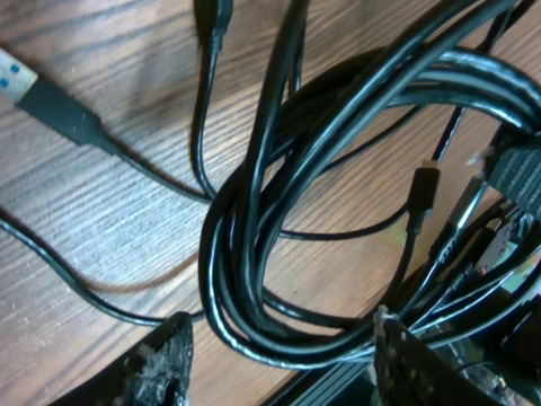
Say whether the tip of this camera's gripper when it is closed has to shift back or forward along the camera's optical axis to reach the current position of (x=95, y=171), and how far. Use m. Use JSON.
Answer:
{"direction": "forward", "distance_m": 0.069}

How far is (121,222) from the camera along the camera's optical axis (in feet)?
0.60

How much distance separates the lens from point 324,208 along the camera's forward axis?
0.26 m

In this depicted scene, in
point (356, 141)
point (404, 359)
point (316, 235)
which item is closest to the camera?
point (404, 359)

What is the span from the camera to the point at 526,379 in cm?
28.5

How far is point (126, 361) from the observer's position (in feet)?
0.22

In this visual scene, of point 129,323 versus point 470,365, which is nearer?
point 129,323

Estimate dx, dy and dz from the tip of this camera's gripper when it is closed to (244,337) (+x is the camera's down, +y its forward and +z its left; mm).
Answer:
(11, 27, 13)

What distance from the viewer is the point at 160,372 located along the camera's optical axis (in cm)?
7.2

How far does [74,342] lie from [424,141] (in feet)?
0.90

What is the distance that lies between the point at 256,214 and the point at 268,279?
0.591 ft

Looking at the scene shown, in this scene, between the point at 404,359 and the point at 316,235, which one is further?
the point at 316,235

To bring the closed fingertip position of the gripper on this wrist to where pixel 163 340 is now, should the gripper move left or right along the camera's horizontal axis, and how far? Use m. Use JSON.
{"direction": "left", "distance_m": 0.026}

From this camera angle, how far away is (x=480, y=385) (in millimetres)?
309

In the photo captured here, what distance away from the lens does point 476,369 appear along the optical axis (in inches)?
12.42

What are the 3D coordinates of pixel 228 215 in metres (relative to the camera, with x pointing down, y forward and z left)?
(0.003, 0.097, 0.011)

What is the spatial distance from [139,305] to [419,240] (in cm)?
27.0

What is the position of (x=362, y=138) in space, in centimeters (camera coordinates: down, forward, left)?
(-4.4, 24.5, -6.2)

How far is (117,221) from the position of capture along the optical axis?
7.15 inches

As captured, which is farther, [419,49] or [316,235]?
[316,235]

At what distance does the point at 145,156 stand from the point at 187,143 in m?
0.02

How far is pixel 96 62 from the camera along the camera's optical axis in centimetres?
14.4

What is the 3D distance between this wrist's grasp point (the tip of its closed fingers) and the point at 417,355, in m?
0.04

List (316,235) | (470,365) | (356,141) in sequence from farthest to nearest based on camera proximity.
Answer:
(470,365) > (316,235) > (356,141)

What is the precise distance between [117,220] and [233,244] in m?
0.11

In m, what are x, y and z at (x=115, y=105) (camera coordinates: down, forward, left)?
(-0.041, 0.156, 0.064)

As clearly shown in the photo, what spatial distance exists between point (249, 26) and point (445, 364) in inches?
6.17
